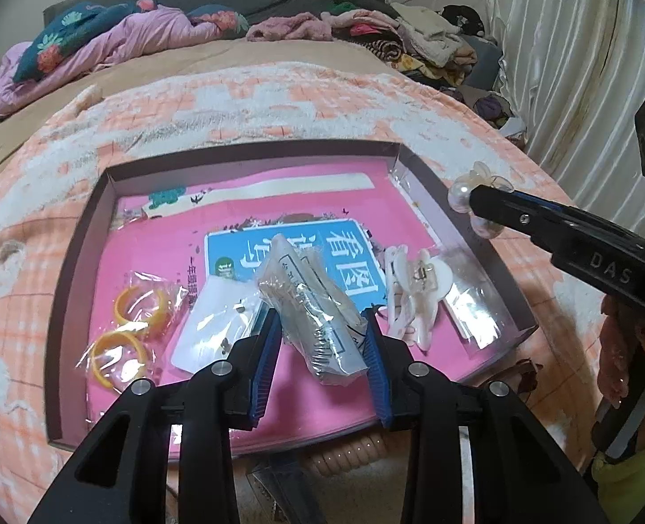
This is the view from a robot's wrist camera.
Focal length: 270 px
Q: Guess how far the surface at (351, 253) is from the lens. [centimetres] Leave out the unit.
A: 20.5
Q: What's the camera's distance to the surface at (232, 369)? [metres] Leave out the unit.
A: 0.074
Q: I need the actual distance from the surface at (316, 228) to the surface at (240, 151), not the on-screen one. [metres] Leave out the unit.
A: 0.103
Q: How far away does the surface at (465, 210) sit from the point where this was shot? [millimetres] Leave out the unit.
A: 157
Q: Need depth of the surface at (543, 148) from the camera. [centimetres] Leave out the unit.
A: 109.5
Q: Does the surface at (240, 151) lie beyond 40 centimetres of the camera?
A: No.
